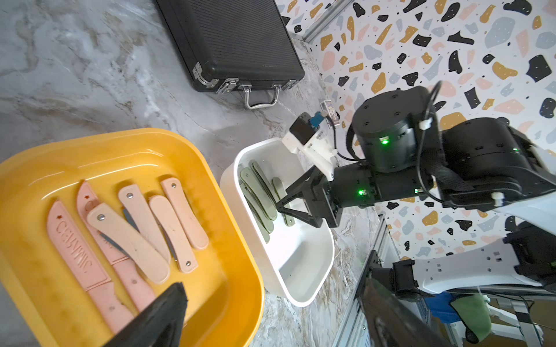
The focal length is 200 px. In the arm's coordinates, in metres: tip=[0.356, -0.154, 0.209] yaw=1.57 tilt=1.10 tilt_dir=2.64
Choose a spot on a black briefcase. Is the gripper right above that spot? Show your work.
Black briefcase: at (230, 36)
Spot straight below the gripper: (165, 282)
Error right in the picture ≈ 0.013 m
Error up in the picture ≈ 0.348 m
Picture right, in the arm's axes = (cos(yaw), sin(yaw)) = (cos(1.57), sin(1.57)) = (0.001, 1.000)
Picture up, in the arm's axes = (-sin(yaw), cos(yaw)) = (-1.000, 0.001)
Move = error right × picture right + error up × picture up = 0.013 × (0.001, 1.000) + 0.348 × (-1.000, 0.001) = (-0.348, 0.013) m
New position = tip + move = (0.356, -0.154) + (-0.348, 0.013) = (0.008, -0.141) m
Length of the move = √((-0.348)² + 0.013²) = 0.348 m
Lined up (within 0.02 m)? 0.348 ≥ 0.02, so no
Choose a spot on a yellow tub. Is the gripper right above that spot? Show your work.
Yellow tub: at (43, 174)
Spot straight below the gripper: (165, 282)
Error right in the picture ≈ -0.116 m
Error up in the picture ≈ 0.082 m
Picture right, in the arm's axes = (cos(yaw), sin(yaw)) = (cos(1.57), sin(1.57)) = (0.001, 1.000)
Picture up, in the arm's axes = (-sin(yaw), cos(yaw)) = (-1.000, 0.001)
Move = error right × picture right + error up × picture up = -0.116 × (0.001, 1.000) + 0.082 × (-1.000, 0.001) = (-0.082, -0.116) m
New position = tip + move = (0.356, -0.154) + (-0.082, -0.116) = (0.274, -0.270) m
Length of the move = √((-0.082)² + (-0.116)²) = 0.142 m
Lined up (within 0.02 m)? 0.142 ≥ 0.02, so no
